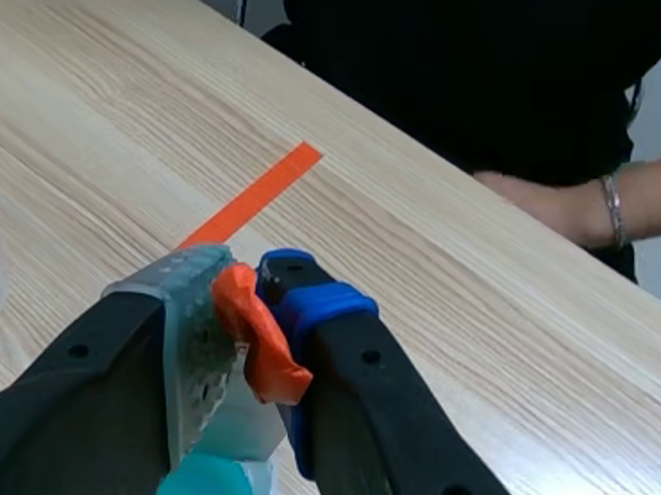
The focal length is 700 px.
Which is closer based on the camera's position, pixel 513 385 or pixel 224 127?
pixel 513 385

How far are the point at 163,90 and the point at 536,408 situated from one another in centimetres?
35.6

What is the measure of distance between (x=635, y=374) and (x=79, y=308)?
358 millimetres

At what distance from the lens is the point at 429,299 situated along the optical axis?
1.535ft

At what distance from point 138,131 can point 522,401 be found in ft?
1.072

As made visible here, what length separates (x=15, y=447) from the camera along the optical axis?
69 mm

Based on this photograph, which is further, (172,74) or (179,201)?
(172,74)

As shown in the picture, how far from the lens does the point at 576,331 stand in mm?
471

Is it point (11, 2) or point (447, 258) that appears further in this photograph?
point (11, 2)

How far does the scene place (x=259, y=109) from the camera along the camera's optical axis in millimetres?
542

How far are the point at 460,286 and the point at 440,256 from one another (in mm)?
27

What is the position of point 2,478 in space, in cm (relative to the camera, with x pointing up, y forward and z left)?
(-2.2, 6.6, 3.2)

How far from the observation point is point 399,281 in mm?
473

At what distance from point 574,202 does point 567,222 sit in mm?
20

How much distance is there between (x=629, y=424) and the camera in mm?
438

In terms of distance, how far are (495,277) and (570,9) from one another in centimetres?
21.6

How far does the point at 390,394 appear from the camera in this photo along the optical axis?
0.082m

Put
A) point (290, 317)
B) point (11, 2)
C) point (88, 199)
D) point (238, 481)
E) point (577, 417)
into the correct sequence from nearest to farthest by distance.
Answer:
point (290, 317) < point (238, 481) < point (577, 417) < point (88, 199) < point (11, 2)

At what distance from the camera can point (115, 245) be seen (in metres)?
0.456

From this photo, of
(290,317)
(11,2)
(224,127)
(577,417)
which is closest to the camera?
(290,317)

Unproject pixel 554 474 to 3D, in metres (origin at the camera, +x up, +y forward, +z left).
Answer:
(-0.134, 0.413, -0.132)

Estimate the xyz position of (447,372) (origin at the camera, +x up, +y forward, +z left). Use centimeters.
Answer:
(-7.9, 44.0, -7.3)

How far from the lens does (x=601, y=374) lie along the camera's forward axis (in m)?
0.455
